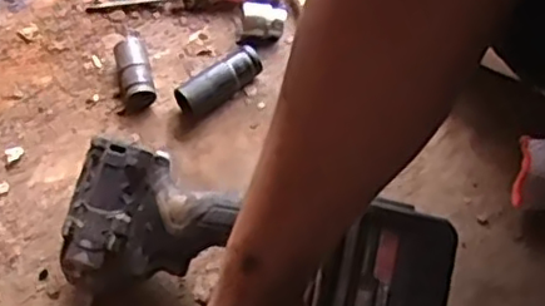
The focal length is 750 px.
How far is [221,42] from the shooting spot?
0.704 metres

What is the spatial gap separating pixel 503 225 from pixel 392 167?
0.239m

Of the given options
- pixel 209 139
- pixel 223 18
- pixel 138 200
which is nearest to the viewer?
pixel 138 200

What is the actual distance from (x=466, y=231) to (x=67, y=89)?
0.363m

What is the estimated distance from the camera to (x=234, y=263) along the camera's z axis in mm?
433

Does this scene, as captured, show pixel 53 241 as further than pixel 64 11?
No

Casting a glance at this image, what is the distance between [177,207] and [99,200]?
5.7 centimetres

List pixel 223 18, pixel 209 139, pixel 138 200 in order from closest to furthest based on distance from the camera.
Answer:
pixel 138 200 → pixel 209 139 → pixel 223 18

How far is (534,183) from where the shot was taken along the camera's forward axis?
614mm

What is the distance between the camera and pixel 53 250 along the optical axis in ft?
1.958

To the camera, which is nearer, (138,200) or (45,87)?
(138,200)

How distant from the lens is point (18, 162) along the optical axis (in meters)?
0.630

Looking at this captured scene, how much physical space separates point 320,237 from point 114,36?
35.8cm

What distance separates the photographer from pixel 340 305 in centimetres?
49.8

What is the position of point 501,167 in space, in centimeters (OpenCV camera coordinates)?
(18.6, 1.0, 63.5)

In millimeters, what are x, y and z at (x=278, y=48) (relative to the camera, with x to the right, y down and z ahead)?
(5, -97, 696)

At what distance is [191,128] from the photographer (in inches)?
25.89

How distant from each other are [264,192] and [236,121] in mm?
254

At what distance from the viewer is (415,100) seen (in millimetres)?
390

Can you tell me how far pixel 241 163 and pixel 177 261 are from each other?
12.2cm

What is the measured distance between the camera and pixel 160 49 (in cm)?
69.8

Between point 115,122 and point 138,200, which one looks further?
point 115,122

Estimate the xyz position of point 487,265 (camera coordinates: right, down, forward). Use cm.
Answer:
(16.5, 8.5, 60.5)
